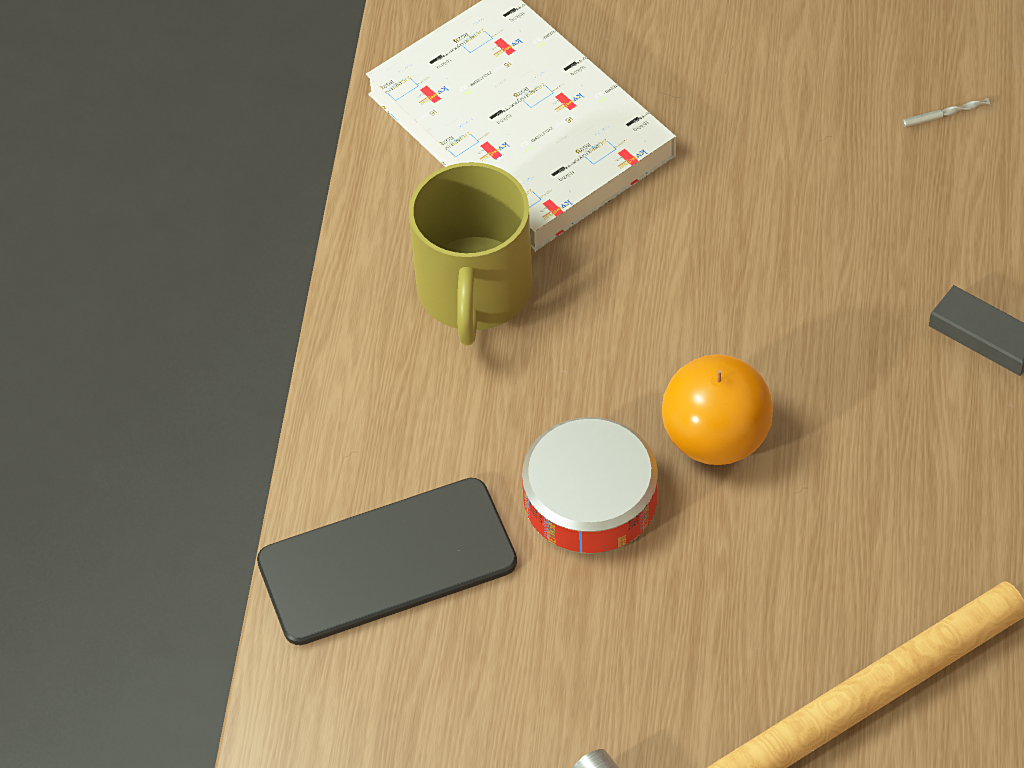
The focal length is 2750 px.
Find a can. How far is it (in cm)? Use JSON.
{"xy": [590, 485], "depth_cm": 171.2}
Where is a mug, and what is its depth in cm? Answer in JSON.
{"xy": [471, 224], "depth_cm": 185.3}
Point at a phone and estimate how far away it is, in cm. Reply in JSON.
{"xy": [386, 561], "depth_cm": 171.7}
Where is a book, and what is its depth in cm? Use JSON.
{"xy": [523, 112], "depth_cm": 190.2}
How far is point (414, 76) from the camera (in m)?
1.924
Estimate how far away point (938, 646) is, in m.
1.650
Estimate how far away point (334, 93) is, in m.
2.927
